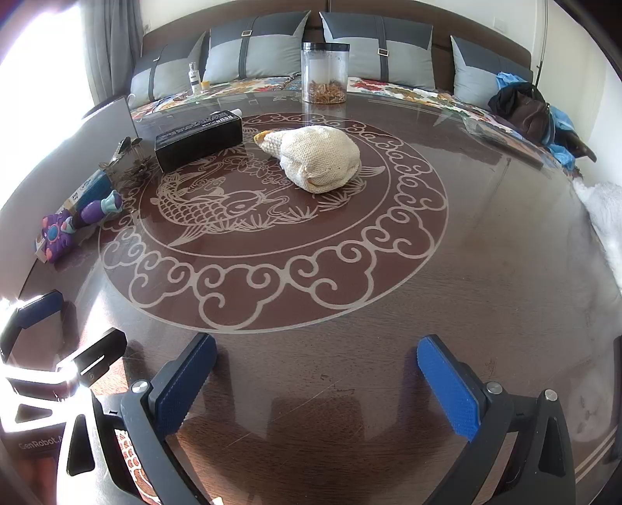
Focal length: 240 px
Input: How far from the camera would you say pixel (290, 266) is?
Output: 5.6 inches
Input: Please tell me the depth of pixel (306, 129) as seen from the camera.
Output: 6.5 inches
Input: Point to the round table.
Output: (486, 240)
